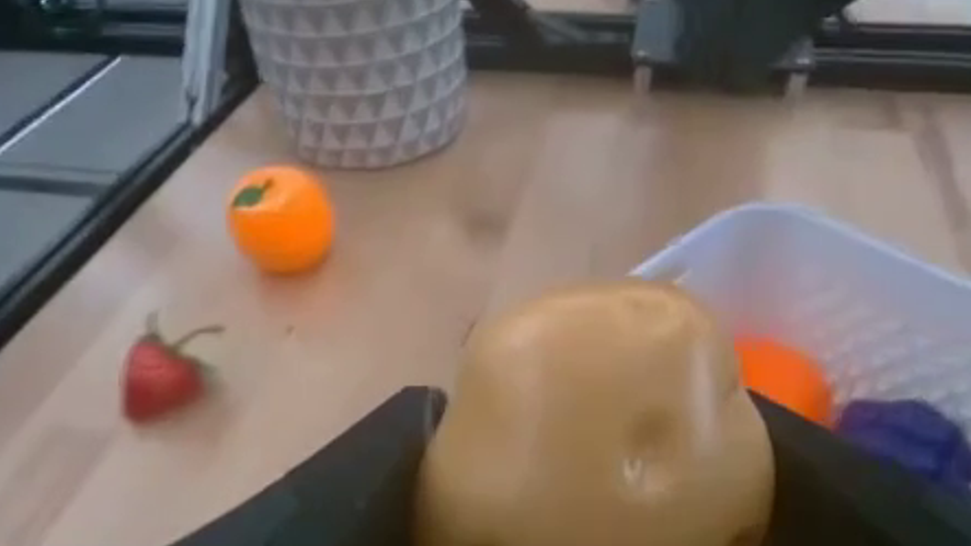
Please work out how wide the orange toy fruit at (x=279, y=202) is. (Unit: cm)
5.2
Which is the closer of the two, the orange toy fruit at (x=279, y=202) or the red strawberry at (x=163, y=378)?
red strawberry
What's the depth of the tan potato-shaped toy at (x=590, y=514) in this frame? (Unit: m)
0.075
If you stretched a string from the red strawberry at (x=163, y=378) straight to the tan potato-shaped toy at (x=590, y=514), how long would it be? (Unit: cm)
27.3
